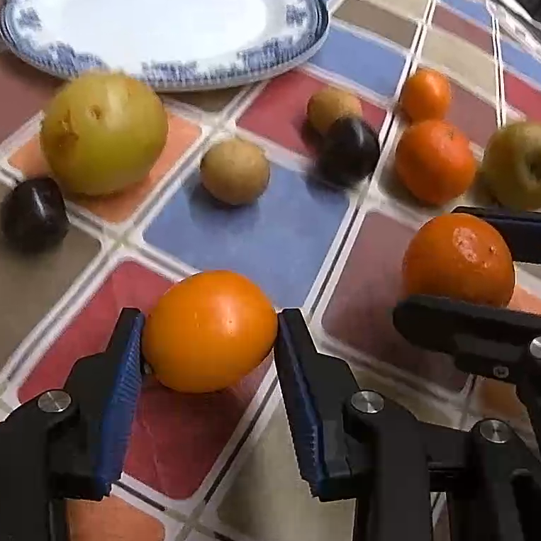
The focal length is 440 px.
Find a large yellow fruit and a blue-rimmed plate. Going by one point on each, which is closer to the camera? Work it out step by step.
Large yellow fruit: pixel (106, 123), depth ≈ 14.1 cm
Blue-rimmed plate: pixel (169, 11), depth ≈ 26.0 cm
Depths: 14.1 < 26.0
Closer: large yellow fruit
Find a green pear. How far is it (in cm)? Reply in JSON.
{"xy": [524, 162], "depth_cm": 17.0}
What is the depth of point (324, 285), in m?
0.159
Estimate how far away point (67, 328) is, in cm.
13.9
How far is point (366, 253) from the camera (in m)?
0.169
